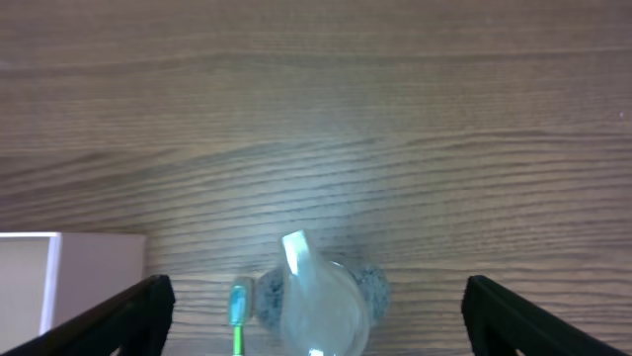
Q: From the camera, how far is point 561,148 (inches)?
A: about 12.2 in
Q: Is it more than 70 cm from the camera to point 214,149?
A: nope
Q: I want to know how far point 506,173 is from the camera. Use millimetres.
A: about 305 mm
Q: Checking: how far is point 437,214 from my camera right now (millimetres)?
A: about 298 mm
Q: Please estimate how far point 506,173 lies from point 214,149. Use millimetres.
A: about 281 mm
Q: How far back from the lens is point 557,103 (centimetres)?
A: about 31.9 cm
